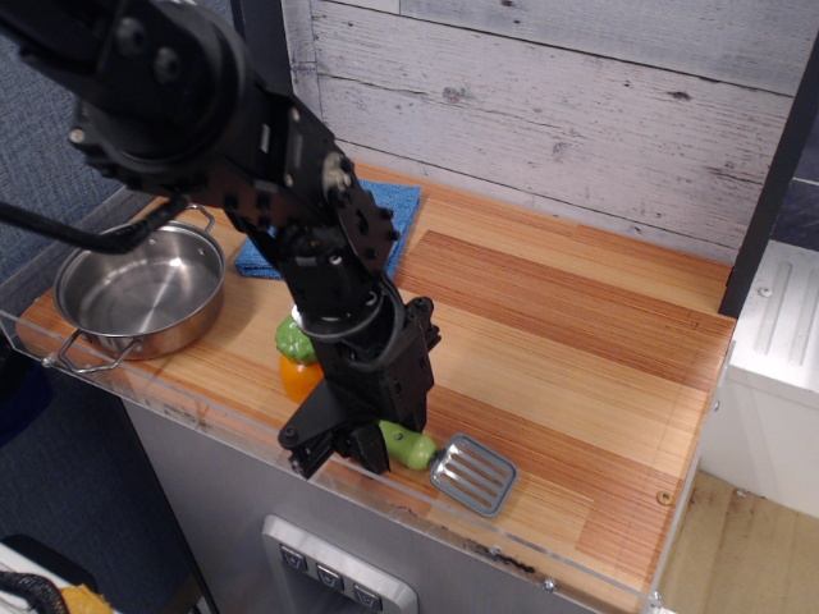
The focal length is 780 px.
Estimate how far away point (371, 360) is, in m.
0.311
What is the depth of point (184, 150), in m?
0.202
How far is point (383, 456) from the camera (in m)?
0.385
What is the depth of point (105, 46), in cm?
17.1
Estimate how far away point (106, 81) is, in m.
0.172
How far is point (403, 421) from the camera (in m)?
0.412
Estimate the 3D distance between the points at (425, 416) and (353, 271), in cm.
12.0
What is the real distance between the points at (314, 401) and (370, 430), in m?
0.032
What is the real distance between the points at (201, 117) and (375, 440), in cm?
21.1
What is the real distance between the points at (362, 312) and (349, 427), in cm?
6.4
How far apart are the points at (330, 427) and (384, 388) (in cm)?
3.7
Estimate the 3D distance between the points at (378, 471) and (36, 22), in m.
0.274
